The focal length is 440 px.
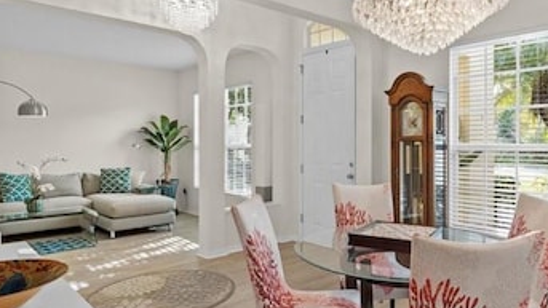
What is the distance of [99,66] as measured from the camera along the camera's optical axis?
26.3ft

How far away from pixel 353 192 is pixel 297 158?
248cm

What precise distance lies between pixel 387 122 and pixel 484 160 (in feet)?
3.51

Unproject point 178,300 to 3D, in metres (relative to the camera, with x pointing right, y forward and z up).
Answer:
(-0.74, 3.68, -1.18)

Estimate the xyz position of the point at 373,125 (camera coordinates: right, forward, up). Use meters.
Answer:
(1.03, 4.37, 0.30)

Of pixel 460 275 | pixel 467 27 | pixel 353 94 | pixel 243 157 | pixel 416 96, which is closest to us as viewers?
pixel 460 275

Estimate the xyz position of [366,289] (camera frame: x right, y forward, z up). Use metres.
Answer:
(0.44, 2.02, -0.63)

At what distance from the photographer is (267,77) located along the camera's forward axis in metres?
6.37

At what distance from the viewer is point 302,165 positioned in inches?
213

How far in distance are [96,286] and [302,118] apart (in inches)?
110

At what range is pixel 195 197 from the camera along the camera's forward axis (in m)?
8.34

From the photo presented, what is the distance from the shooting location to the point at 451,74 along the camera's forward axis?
3.78 m

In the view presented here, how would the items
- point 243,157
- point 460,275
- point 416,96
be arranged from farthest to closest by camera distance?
point 243,157, point 416,96, point 460,275

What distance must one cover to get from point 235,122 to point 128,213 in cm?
202

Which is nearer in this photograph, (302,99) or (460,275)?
(460,275)

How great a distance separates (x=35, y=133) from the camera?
7.47 metres

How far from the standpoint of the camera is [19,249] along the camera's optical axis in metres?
2.21

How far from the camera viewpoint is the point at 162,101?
8.63 m

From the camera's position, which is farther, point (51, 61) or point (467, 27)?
point (51, 61)

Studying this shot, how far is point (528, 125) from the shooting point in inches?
130

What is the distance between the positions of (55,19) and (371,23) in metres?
4.48

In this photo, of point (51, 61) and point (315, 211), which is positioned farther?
point (51, 61)

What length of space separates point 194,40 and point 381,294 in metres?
3.43
